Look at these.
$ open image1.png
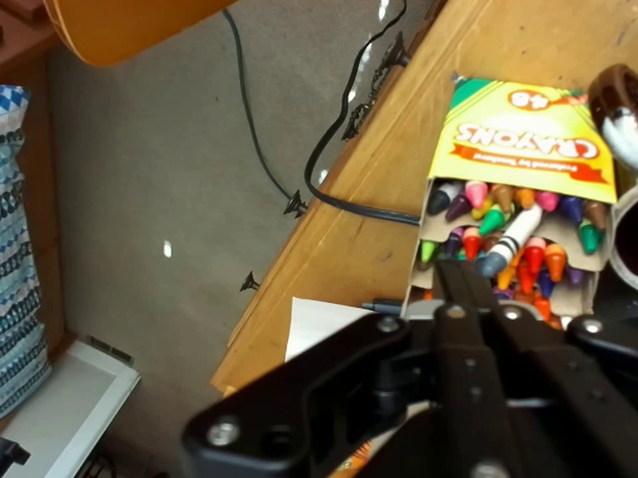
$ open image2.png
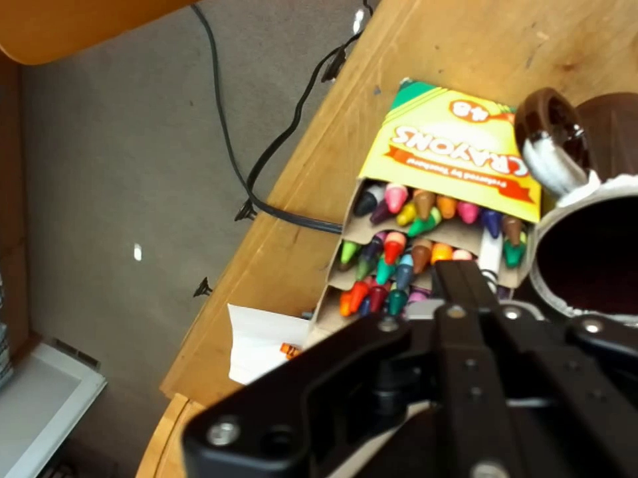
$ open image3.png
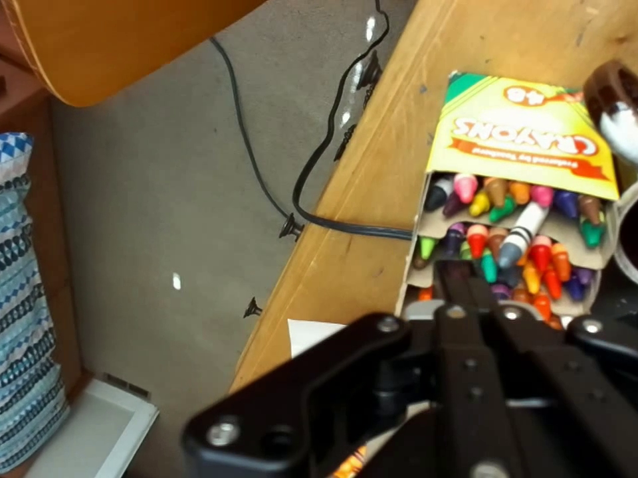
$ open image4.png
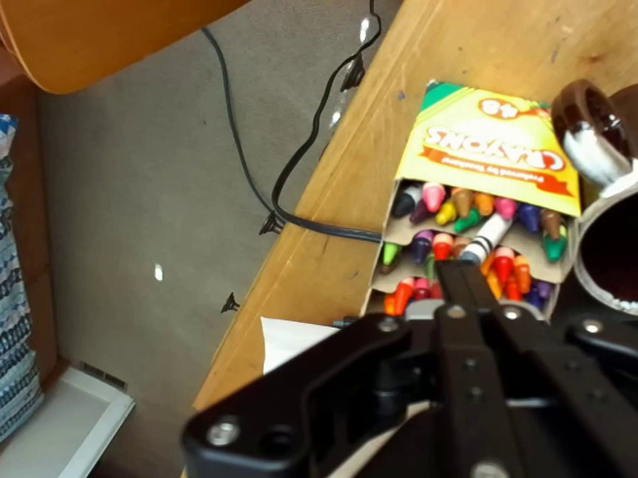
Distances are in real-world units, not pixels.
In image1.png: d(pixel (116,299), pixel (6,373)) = 52 cm
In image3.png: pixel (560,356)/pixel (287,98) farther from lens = Pixel (287,98)
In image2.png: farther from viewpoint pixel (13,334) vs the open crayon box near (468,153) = Pixel (13,334)
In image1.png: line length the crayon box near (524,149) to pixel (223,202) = 149 cm
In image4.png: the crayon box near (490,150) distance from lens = 20 cm
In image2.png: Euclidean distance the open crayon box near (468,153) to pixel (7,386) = 329 cm
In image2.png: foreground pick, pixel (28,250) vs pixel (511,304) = Pixel (511,304)
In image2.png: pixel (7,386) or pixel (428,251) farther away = Pixel (7,386)
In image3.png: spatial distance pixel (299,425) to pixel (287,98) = 119 cm
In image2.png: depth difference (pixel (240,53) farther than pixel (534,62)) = 96 cm
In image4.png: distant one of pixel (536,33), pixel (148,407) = Pixel (148,407)
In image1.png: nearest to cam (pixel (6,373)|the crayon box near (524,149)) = The crayon box near (524,149)
